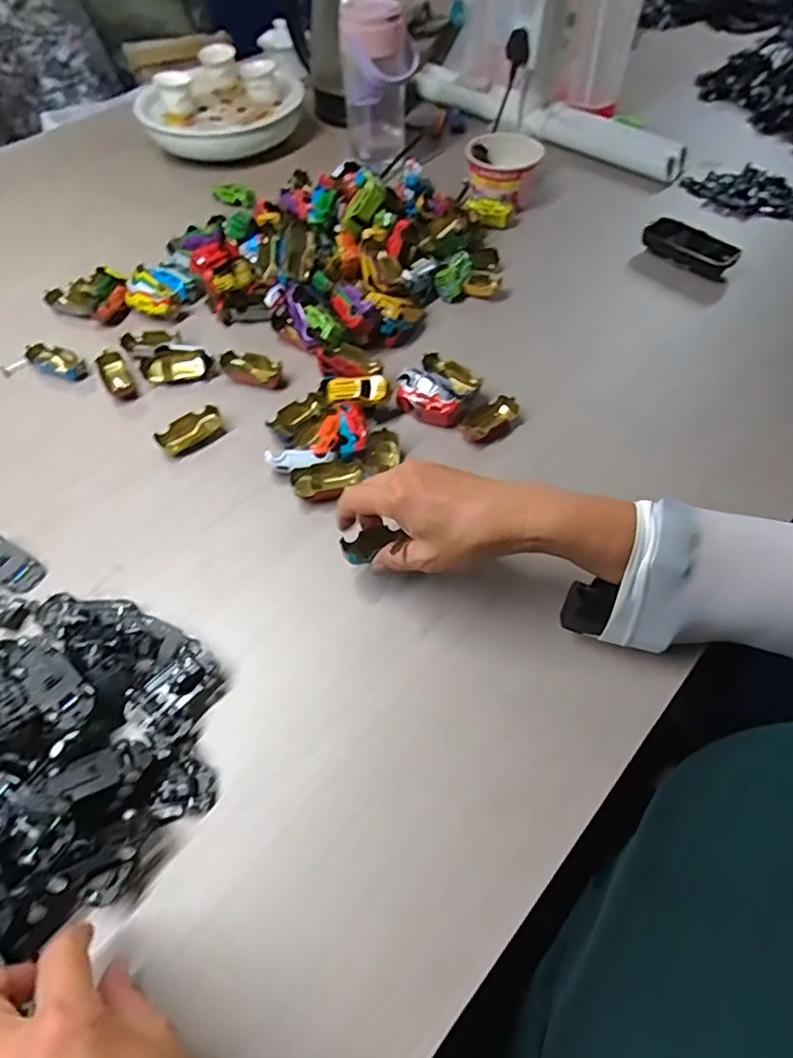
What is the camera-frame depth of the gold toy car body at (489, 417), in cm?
54.7
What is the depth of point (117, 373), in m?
0.585
